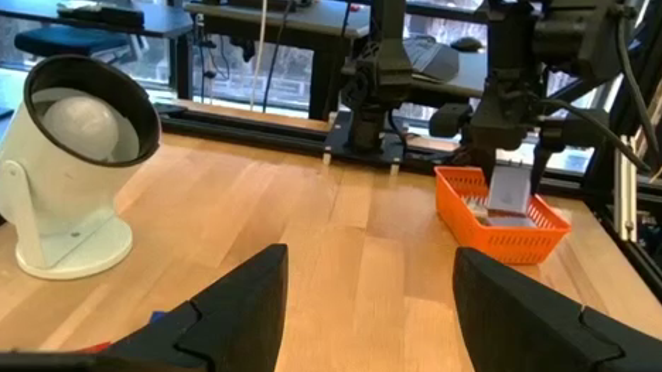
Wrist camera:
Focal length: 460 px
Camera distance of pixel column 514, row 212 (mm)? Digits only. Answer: 549
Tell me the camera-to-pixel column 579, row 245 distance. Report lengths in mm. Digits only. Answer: 591
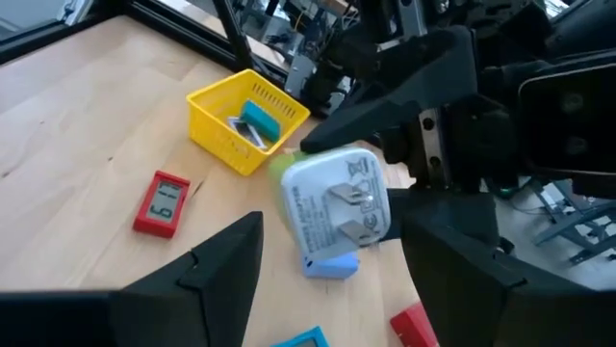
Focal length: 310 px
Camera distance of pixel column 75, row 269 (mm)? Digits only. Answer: 231
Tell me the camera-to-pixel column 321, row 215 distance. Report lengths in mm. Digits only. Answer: 101
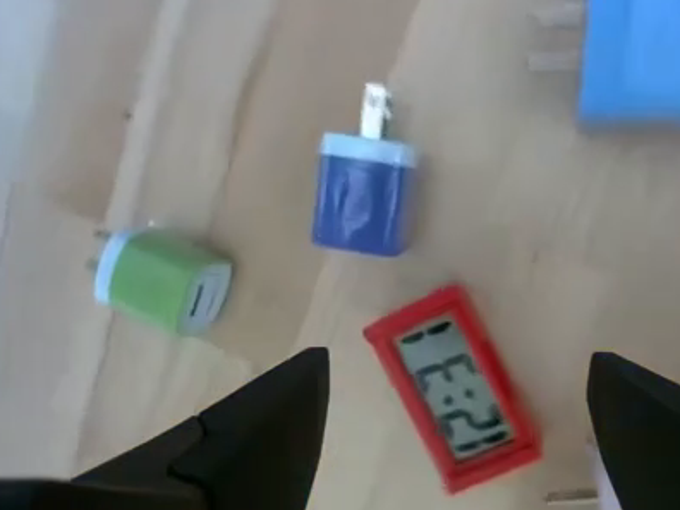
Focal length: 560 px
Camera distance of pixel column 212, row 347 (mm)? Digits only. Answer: 222
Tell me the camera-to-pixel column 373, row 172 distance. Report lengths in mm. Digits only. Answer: 166
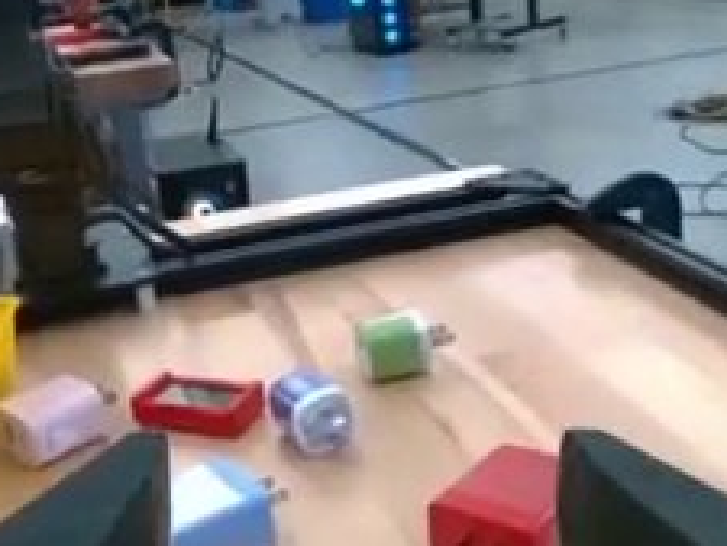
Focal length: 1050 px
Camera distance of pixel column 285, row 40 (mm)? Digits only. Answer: 6172
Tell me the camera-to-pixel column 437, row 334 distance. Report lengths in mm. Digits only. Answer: 588
